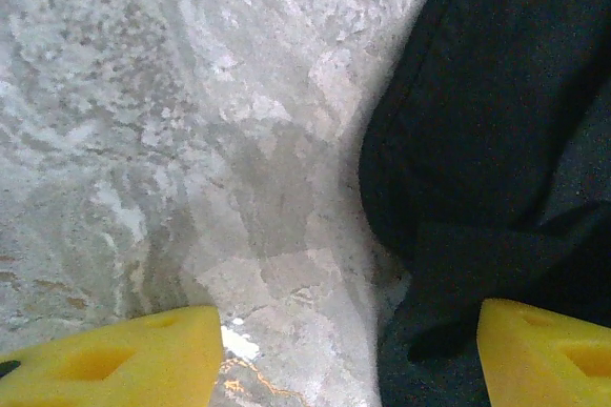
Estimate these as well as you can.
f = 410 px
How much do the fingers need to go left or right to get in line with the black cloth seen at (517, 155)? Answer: Right 4.8 cm.
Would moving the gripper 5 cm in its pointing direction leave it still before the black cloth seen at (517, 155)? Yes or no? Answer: No.
